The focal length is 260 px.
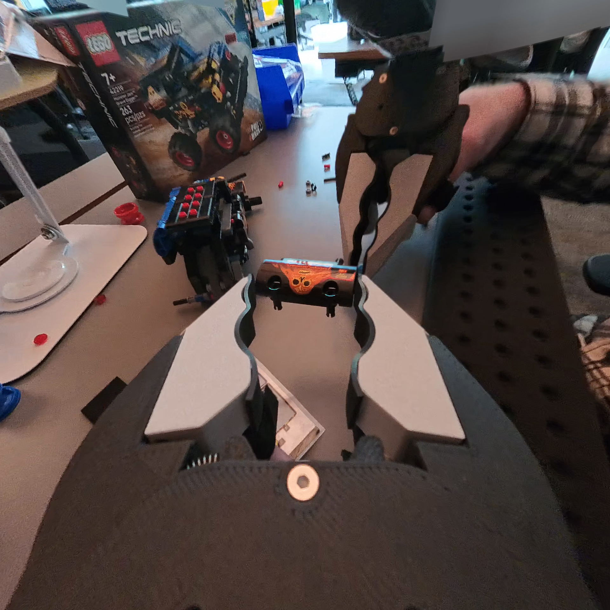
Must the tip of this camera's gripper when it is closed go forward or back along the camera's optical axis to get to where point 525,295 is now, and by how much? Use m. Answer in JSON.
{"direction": "forward", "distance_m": 0.049}

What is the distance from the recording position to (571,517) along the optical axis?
12.1 centimetres

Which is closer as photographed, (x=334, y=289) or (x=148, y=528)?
(x=148, y=528)

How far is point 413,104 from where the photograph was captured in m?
0.181

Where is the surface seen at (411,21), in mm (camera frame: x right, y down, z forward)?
(56, -150, 136)

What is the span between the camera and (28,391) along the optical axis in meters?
0.214

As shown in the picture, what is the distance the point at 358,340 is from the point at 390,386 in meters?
0.038

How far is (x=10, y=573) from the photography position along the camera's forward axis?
0.144 m

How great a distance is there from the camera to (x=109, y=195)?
42.7 centimetres

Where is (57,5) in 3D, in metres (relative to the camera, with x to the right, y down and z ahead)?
(-1.814, -2.193, 1.873)

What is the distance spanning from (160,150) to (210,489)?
431 mm

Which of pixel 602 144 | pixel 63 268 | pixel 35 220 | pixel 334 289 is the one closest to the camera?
pixel 334 289

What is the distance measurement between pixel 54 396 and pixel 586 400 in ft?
1.232

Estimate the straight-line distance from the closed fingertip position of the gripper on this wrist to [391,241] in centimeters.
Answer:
8.7

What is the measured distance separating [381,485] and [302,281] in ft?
0.343

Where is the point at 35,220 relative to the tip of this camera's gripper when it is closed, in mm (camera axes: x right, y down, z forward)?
(-417, -115, 245)

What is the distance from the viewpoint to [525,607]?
0.036 meters

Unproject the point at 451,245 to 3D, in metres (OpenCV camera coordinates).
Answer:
(0.142, -0.058, 0.247)

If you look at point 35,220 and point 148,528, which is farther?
point 35,220

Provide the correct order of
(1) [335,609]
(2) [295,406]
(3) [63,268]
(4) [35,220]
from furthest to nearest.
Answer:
1. (4) [35,220]
2. (3) [63,268]
3. (2) [295,406]
4. (1) [335,609]

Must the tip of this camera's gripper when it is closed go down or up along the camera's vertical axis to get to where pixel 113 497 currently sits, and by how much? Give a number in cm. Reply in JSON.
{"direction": "down", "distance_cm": 5.3}

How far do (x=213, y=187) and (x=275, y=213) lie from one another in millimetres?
125

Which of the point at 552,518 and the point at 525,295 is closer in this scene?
the point at 552,518

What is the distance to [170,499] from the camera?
47mm

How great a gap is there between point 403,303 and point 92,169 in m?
0.635

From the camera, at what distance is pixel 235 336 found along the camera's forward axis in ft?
0.299

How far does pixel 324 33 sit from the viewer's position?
9.806 feet
